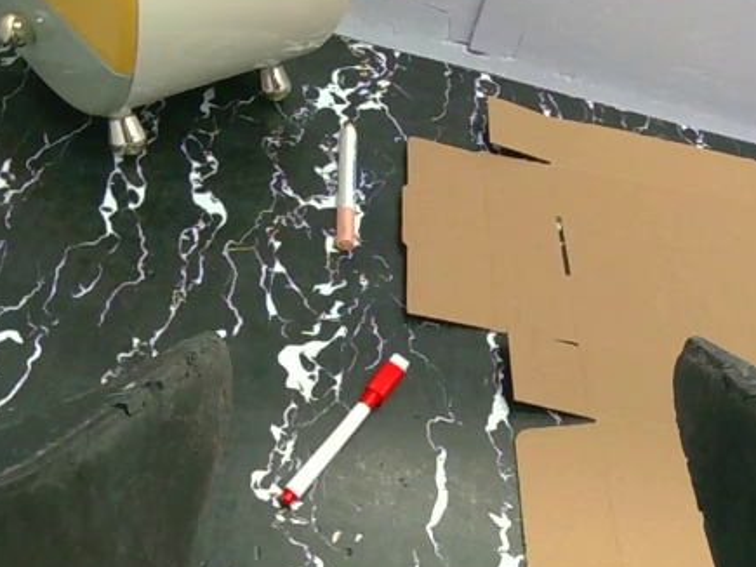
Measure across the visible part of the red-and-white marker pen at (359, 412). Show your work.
Physical size ~ 11.0 cm
Opposite edges: (284, 507), (402, 359)
Apparent size = sqrt((402 - 284)**2 + (507 - 359)**2) = 189 px
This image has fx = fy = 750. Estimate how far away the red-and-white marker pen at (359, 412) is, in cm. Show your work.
Depth = focal length * physical size / apparent size = 750 * 11.0 / 189 = 43.7 cm
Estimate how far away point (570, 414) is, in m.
0.484
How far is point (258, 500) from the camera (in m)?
0.393
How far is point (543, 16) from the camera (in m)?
0.690
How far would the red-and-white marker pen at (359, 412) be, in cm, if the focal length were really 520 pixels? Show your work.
Depth = focal length * physical size / apparent size = 520 * 11.0 / 189 = 30.3 cm
